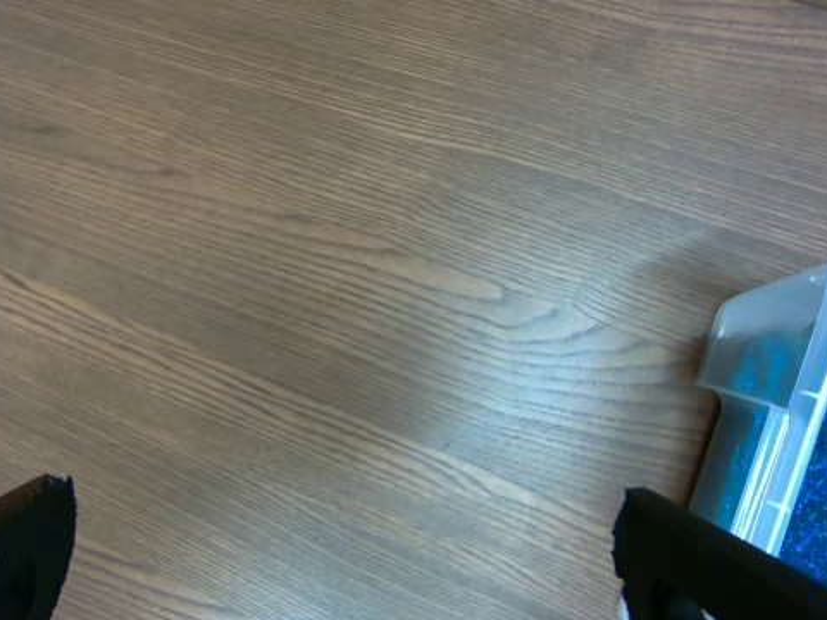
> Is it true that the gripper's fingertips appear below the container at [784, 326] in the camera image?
yes
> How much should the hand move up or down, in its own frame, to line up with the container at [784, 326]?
down by 6.0 centimetres
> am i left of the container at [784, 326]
yes
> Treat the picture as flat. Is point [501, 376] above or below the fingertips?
above
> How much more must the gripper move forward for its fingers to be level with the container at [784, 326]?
18.4 centimetres
